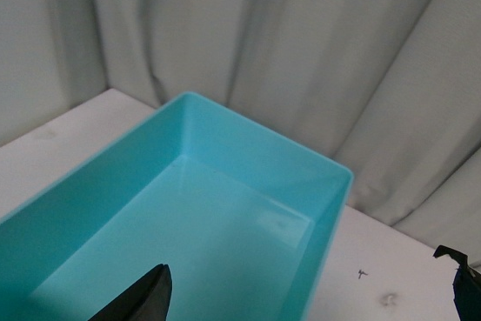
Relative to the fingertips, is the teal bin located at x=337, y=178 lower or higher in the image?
higher

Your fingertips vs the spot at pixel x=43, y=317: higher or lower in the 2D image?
higher

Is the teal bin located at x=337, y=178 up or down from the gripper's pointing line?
down

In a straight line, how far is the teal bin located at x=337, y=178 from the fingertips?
roughly 33.4 cm

